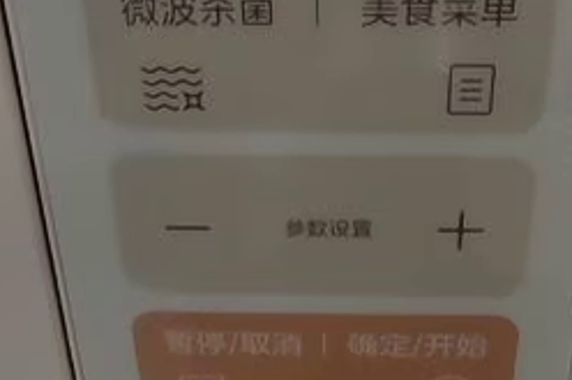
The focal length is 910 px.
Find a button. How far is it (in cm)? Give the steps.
Location: (409, 226)
Edge pixels: (118, 224), (526, 227)
Span in pixels = √((526 − 118)² + (227 − 224)²) = 408 px
Physical span ≈ 5.8 cm
Distance = focal length × physical span ÷ span in pixels = 910 × 5.8 ÷ 408 = 12.9 cm
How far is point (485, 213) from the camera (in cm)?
12.6
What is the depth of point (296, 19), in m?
0.11
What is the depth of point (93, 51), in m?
0.12
